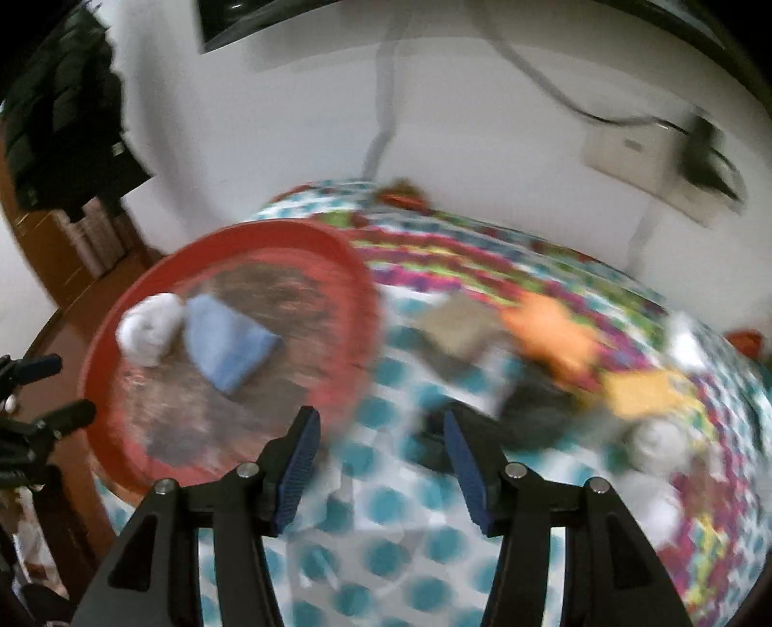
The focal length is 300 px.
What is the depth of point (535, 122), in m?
0.223
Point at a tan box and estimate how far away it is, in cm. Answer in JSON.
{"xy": [459, 328], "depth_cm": 18.6}
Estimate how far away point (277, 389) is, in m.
0.215
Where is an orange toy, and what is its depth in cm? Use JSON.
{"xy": [555, 333], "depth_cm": 18.3}
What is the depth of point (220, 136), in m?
0.483
